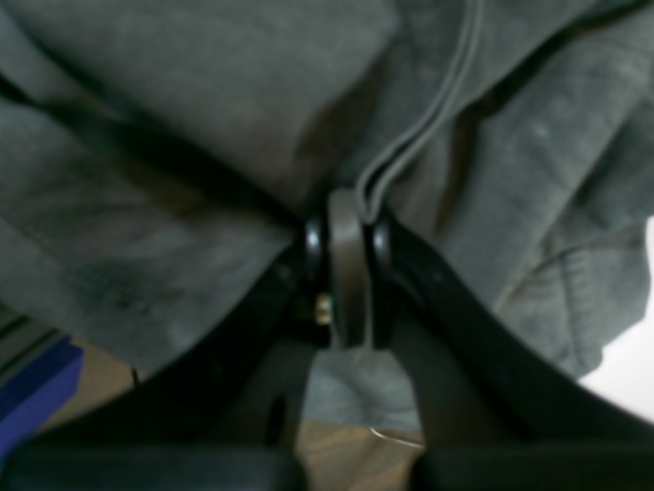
Please report the distance between the lens and the point at column 520, row 389. Measure in cm. -> About 5.2 centimetres from the camera.
Tell me the depth offset from the point at column 213, row 375 to the point at column 69, row 376. Measure in cm. -> 23.6 centimetres farther.
Please compare the point at column 571, row 426 and the point at column 376, row 460 and say which is nearer to the camera. -> The point at column 571, row 426 is nearer.
Please tell me the depth of the point at column 23, row 374 as seen from the camera. Measure in cm. -> The camera is 26.7 centimetres from the point at column 23, row 374.
Work out how far the point at column 481, row 470 is from the camera's viewpoint. Measure in cm. -> The camera is 3.6 centimetres from the point at column 481, row 470.
Tell me how far it is between the point at column 69, row 376 and the point at column 571, row 426. Measure in cm. -> Looks like 34.3 centimetres.
